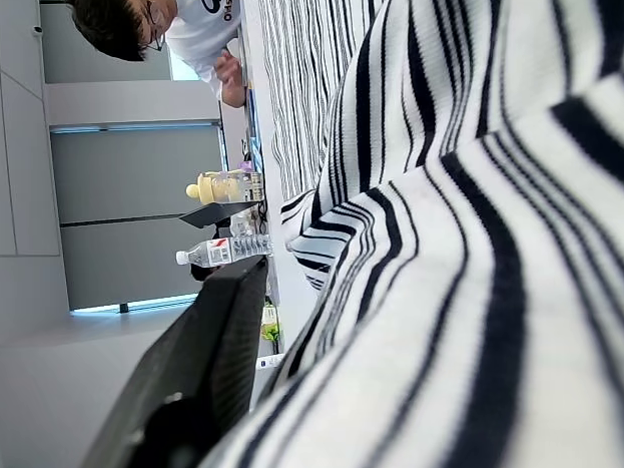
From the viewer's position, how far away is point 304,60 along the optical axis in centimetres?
22.6

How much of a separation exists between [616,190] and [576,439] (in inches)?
1.85

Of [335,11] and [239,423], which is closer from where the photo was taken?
[239,423]

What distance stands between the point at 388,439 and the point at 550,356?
0.129 ft

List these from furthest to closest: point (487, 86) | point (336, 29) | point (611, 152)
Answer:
point (336, 29) > point (487, 86) > point (611, 152)

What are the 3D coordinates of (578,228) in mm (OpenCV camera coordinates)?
(59, -1, 66)

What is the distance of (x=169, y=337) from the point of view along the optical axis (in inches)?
2.48

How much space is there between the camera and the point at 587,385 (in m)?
0.056

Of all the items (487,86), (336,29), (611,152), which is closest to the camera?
(611,152)

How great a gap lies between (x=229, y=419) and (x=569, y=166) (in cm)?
9.3

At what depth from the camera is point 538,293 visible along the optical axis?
0.236 ft

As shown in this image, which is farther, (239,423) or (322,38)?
(322,38)

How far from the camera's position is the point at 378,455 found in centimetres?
6.2

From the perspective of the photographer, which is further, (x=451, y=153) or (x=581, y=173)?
(x=451, y=153)

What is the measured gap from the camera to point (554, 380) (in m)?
0.060

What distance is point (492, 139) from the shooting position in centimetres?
8.3

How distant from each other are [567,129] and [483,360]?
5.5cm

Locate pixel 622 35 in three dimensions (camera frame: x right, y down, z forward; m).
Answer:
(0.056, -0.036, 0.053)

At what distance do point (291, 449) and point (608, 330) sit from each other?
7.0cm

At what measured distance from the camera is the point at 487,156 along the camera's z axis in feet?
0.279

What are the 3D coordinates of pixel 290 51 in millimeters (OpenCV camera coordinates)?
(-18, -155, 267)

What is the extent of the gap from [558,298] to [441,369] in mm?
32

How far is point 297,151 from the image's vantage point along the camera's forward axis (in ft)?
0.894
